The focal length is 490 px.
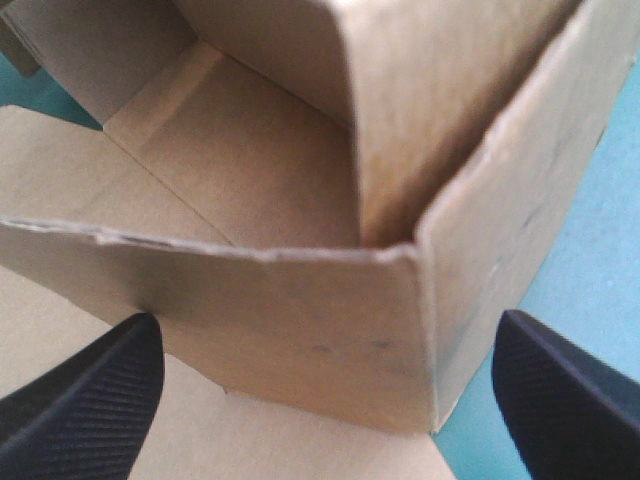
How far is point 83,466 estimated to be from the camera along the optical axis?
86 millimetres

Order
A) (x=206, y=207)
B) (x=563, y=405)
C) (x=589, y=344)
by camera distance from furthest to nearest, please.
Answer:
(x=206, y=207) → (x=589, y=344) → (x=563, y=405)

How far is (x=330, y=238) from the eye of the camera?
0.27 m

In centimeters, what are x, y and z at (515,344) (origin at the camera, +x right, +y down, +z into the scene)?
(4.3, 2.8, 10.9)

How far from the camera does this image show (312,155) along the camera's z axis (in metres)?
0.29

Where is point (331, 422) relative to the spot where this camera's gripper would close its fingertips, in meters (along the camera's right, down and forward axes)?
(0.004, 0.063, 0.107)

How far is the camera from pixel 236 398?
0.790ft

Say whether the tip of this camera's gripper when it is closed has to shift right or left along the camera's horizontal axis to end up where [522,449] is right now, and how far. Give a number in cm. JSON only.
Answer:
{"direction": "right", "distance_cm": 4.3}

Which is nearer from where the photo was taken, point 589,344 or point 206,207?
point 589,344

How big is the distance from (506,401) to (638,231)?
17.0cm

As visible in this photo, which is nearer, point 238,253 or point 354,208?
point 238,253

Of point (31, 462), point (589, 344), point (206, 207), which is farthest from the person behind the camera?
point (206, 207)

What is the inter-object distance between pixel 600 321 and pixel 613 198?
6.4 cm

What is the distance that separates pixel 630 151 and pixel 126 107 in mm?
304

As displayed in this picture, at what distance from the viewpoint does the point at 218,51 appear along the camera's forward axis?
13.35 inches

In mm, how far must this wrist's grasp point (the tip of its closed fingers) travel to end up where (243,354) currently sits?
34

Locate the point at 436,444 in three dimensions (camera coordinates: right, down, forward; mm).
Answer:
(51, 99, 217)

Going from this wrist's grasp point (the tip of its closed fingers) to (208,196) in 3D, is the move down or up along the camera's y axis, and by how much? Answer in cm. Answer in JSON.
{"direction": "up", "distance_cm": 4.4}

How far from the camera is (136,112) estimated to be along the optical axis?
334 millimetres

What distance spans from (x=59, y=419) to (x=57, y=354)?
227mm

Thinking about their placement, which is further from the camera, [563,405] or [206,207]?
[206,207]

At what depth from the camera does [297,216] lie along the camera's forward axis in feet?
0.91

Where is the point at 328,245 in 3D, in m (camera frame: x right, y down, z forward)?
(0.005, 0.015, 0.266)

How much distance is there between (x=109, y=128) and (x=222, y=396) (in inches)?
7.68

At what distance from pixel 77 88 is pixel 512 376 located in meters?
0.31

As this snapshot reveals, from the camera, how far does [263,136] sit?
0.997 feet

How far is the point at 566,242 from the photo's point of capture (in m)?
0.24
